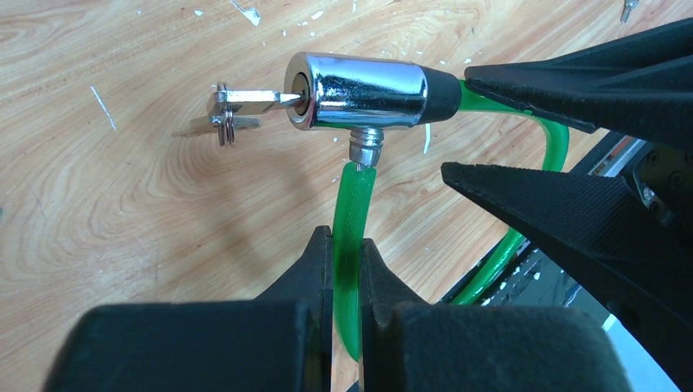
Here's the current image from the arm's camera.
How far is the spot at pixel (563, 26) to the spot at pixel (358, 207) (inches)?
The distance is about 13.1 in.
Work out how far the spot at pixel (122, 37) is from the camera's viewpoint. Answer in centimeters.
Depth: 17.5 cm.
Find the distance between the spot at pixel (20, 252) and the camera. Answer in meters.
The camera is 0.156 m from the spot at pixel (20, 252).
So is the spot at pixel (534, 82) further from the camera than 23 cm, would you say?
nope
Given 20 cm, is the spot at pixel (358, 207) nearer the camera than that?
yep
